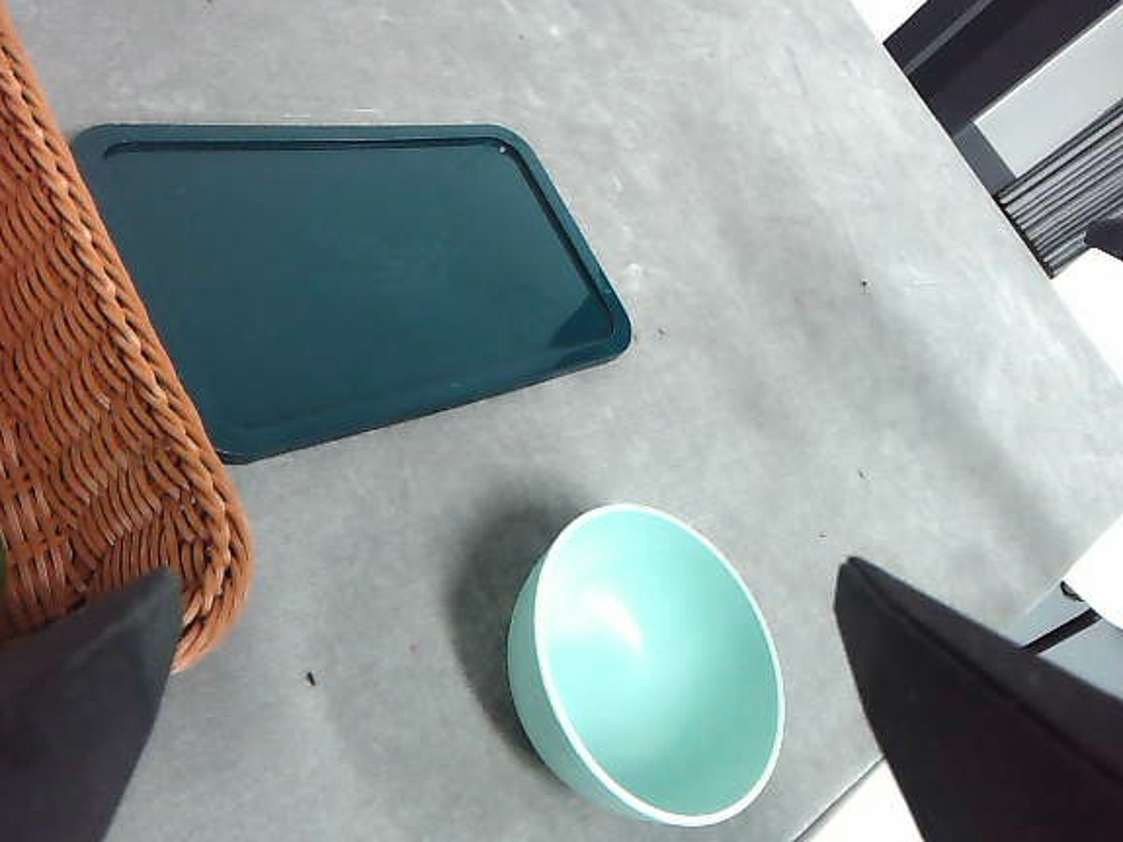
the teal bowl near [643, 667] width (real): 0.120 m
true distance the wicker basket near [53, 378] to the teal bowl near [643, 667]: 0.260 m
